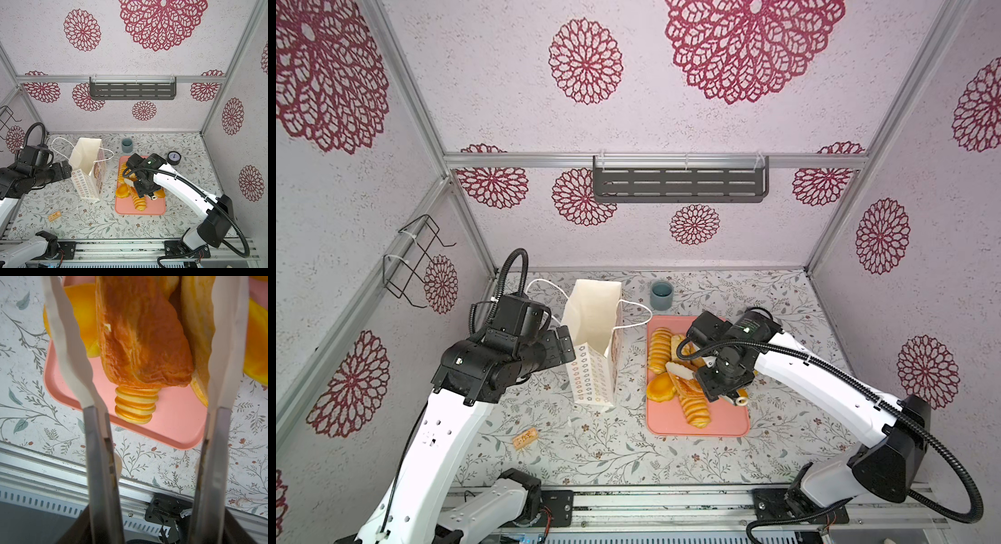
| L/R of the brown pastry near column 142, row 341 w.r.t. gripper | Left |
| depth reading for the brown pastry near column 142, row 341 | 13.7 cm |
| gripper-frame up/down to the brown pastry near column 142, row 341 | Up by 7.6 cm |
